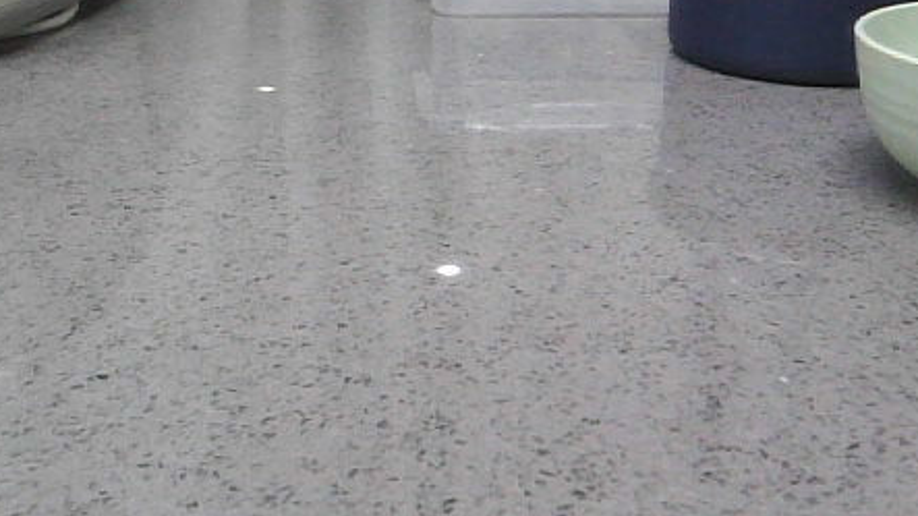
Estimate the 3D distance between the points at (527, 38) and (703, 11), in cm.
16.1
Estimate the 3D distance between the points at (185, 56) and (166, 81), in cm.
2.4
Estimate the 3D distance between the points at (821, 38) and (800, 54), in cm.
1.2
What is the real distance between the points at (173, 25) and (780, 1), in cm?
47.2
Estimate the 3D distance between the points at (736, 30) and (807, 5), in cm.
3.6
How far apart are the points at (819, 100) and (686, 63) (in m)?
0.078
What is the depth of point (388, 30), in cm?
78.4
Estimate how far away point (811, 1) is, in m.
0.481
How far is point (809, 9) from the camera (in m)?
0.483
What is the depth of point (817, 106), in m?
0.492
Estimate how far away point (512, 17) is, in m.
0.646
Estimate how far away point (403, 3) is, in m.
0.779
